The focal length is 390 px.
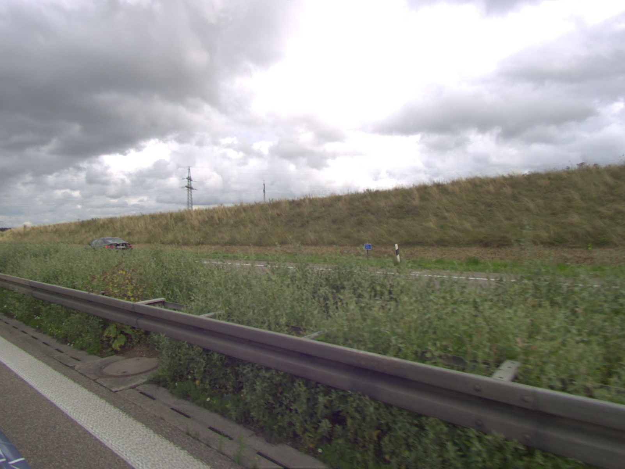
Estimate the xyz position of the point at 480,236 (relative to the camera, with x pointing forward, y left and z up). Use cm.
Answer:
(2154, -904, -11)

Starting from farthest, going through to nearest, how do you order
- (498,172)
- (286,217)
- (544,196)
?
1. (286,217)
2. (498,172)
3. (544,196)

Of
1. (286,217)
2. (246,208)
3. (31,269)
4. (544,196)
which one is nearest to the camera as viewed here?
(31,269)

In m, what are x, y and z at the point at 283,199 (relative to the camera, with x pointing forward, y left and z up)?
(37.69, 2.89, 3.33)

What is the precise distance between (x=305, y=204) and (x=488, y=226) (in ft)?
55.5

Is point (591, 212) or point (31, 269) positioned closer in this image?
point (31, 269)

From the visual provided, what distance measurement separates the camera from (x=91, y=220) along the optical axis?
66.1 metres

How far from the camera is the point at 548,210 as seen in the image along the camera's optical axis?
21196 millimetres

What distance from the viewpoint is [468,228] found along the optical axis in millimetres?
22430

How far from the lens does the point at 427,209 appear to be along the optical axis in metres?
26.1

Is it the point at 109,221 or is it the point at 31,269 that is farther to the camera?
the point at 109,221

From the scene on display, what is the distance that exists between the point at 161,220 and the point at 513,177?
1620 inches

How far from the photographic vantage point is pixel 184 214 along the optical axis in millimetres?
47055

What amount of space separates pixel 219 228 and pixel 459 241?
24312 mm

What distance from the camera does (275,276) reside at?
5.72 metres

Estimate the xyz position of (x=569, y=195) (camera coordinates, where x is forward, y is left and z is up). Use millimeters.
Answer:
(21578, -13726, 2044)

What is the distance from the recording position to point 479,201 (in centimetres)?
2449

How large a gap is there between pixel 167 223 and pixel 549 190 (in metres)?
39.4

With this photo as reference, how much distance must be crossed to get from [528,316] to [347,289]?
26.1 feet

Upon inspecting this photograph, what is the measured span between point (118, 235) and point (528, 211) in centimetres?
4927

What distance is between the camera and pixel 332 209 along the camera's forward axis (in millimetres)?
31986

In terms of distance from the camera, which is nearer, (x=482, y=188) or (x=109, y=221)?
(x=482, y=188)

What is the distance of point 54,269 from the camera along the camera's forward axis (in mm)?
7830
